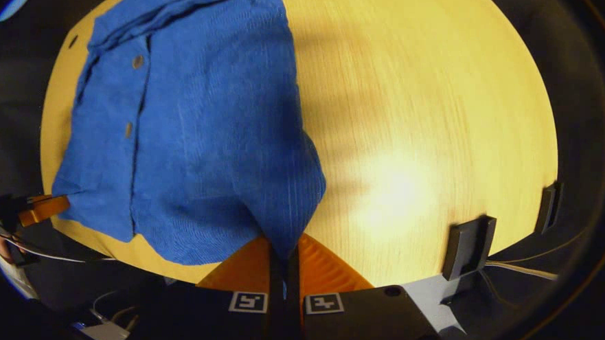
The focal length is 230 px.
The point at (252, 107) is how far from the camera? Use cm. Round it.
approx. 19 centimeters

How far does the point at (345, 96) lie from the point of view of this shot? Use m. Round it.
approx. 0.19 meters

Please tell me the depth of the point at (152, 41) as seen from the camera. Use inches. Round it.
approx. 8 inches

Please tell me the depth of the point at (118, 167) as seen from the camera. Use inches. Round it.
approx. 8 inches

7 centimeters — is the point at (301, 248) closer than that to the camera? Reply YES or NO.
NO

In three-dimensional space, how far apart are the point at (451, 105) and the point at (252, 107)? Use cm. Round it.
approx. 20 centimeters

